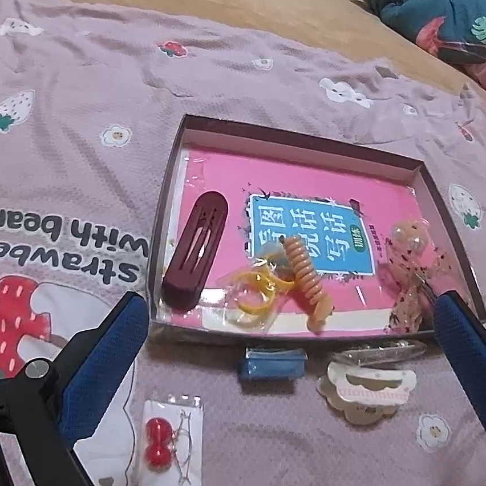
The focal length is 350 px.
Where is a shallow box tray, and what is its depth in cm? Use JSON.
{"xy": [301, 137], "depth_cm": 39.4}
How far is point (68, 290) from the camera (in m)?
0.225
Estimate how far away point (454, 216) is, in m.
0.428
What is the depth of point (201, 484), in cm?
16.4
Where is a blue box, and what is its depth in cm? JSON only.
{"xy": [272, 363], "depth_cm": 22.2}
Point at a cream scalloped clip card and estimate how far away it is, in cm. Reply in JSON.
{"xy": [367, 390], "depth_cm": 23.0}
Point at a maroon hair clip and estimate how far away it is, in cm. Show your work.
Position in the image: (197, 249)
Edges: (177, 243), (214, 258)
Size in pixels = √((214 − 177)² + (258 − 243)²) = 40 px
Real size ≈ 3.4 cm
Depth = focal length × real size ÷ size in pixels = 350 × 3.4 ÷ 40 = 29.8 cm
